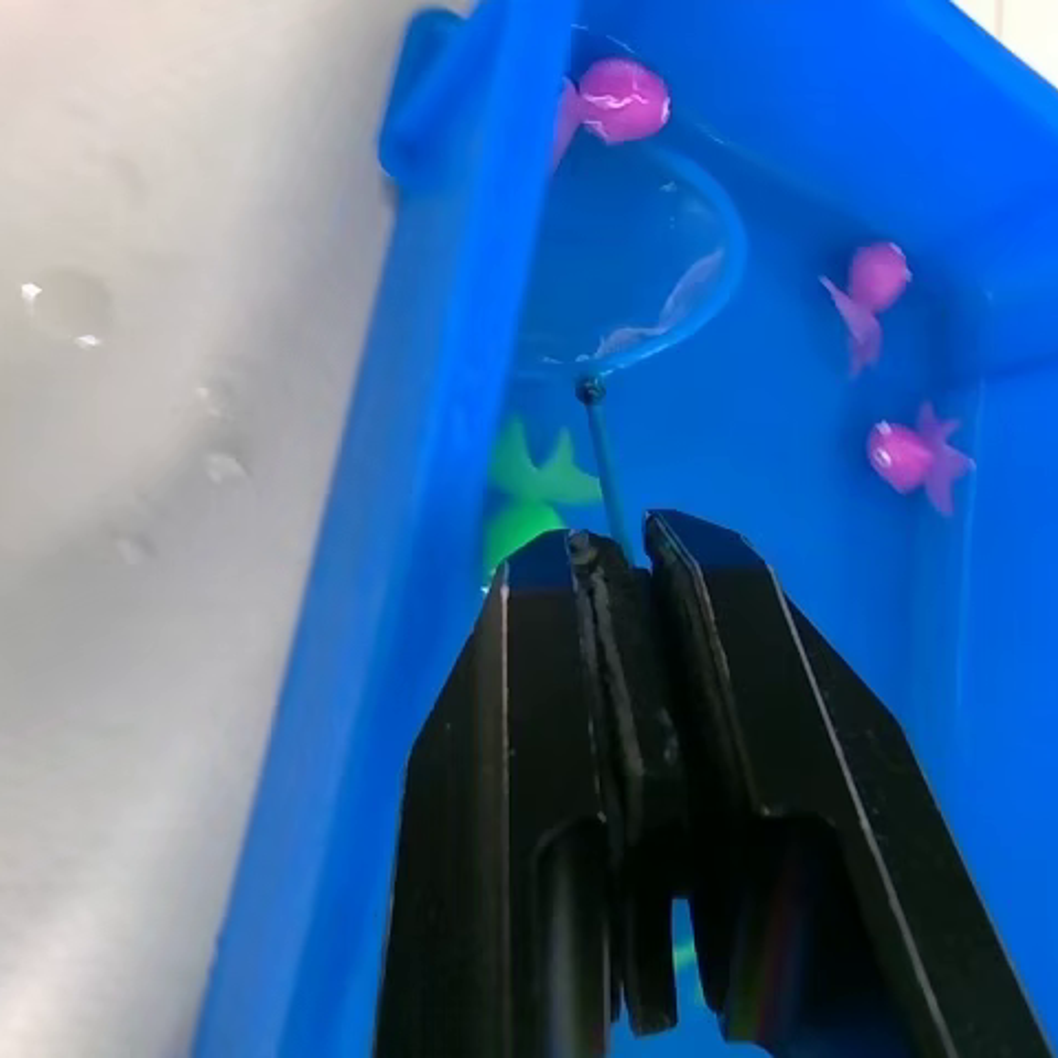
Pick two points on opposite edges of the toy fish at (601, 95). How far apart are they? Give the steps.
Actual size ≈ 1.6 cm
Opposite edges: (593, 67), (614, 141)
Size in pixels = √((614 − 593)² + (141 − 67)²) = 77 px
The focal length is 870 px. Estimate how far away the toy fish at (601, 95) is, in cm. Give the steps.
Depth = focal length × actual size / size in pixels = 870 × 1.6 / 77 = 18.1 cm
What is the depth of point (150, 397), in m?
0.163
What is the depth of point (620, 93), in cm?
18.6
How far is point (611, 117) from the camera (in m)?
0.188
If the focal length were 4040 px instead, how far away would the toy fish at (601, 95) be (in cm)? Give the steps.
Depth = focal length × actual size / size in pixels = 4040 × 1.6 / 77 = 83.9 cm
